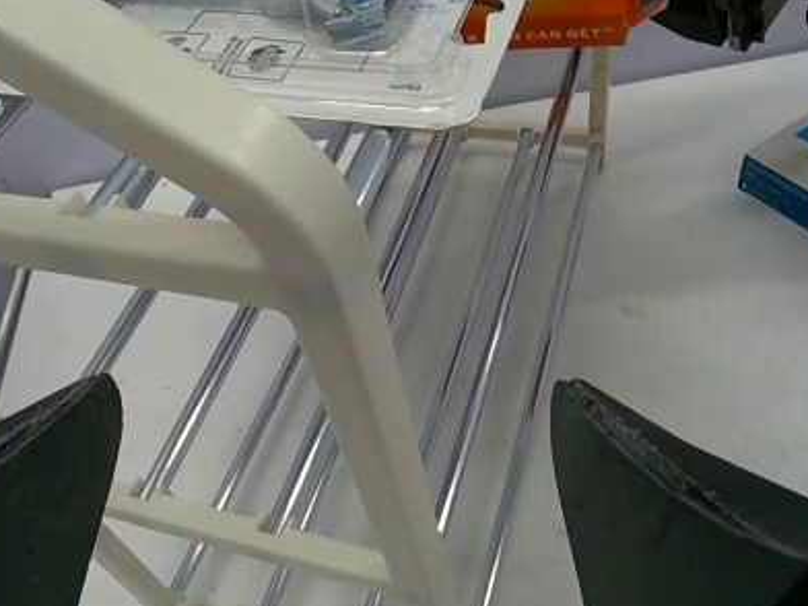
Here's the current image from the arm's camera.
Q1. How much reach is still needed along the approach axis to get level with the orange box at (586, 3)? Report lengths in millimetres. A rough figure will do.
A1. 306 mm

Q2. Which way, and how far, should the hand shift sideways to be centered on the orange box at (586, 3)? Report lengths in millimetres. A rough figure will do.
A2. 116 mm right

